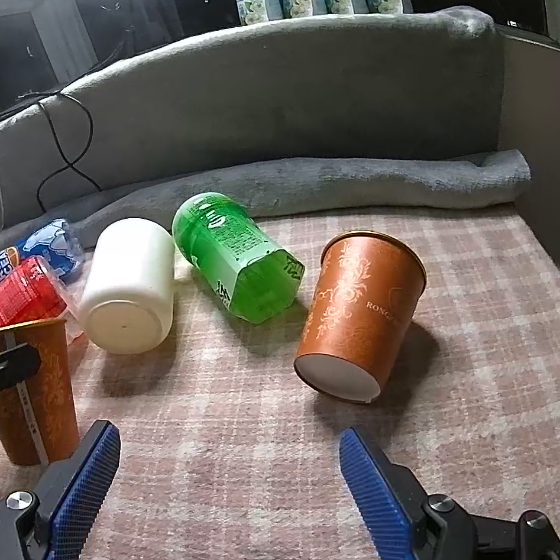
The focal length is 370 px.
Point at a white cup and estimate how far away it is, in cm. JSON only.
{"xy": [127, 303], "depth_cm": 23.9}
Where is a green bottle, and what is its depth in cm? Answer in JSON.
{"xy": [255, 275], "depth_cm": 24.0}
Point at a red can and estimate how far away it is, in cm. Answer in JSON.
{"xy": [32, 291], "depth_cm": 25.8}
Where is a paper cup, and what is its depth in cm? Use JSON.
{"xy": [370, 284], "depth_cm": 18.7}
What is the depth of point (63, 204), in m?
0.438
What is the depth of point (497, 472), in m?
0.148
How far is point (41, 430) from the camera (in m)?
0.192
